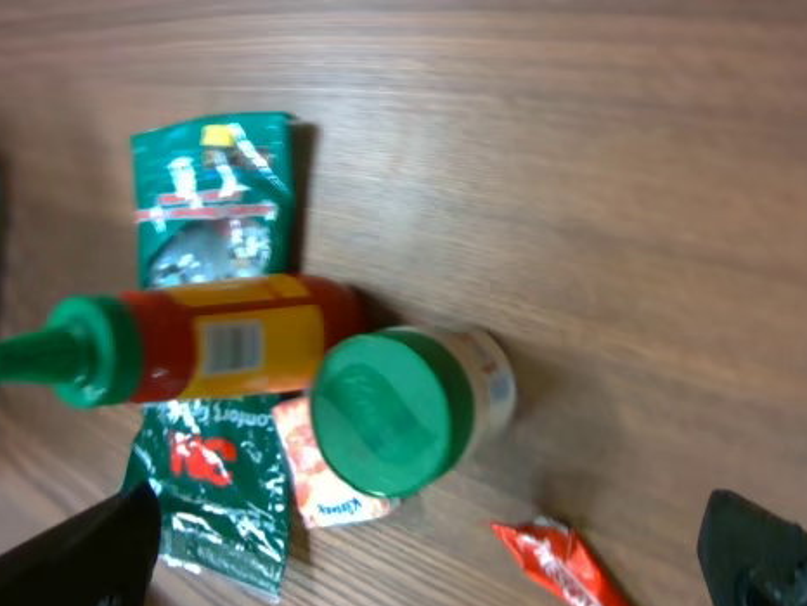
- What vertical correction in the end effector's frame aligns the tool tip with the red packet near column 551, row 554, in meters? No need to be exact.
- down by 0.14 m
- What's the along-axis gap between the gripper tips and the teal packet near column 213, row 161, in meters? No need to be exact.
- 0.27 m
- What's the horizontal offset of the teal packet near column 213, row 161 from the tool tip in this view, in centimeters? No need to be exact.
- left by 13 cm
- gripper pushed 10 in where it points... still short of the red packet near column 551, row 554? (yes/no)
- no
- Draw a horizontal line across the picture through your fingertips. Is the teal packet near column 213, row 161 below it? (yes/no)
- no
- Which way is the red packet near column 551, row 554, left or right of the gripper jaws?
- right
